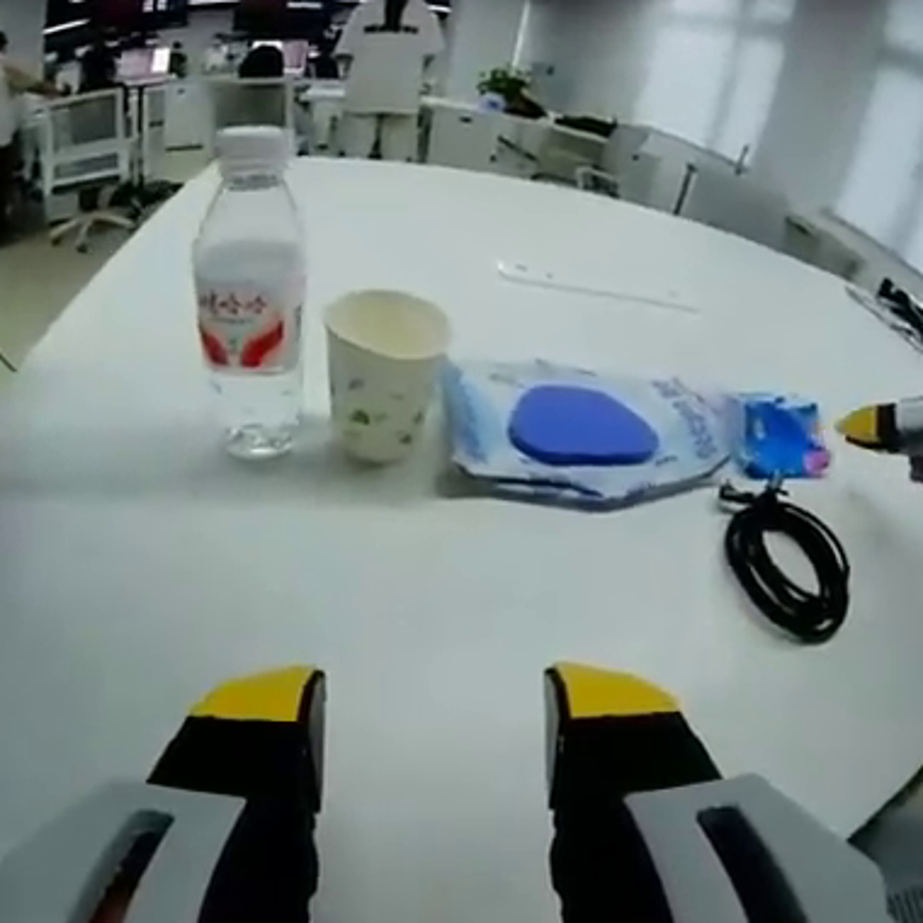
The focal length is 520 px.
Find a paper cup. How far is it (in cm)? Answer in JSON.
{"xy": [372, 377], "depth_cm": 25.0}
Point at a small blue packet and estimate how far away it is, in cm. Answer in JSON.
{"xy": [559, 435], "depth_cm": 32.9}
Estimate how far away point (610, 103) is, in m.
3.730
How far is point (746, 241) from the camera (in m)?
1.115
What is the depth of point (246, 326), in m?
0.225
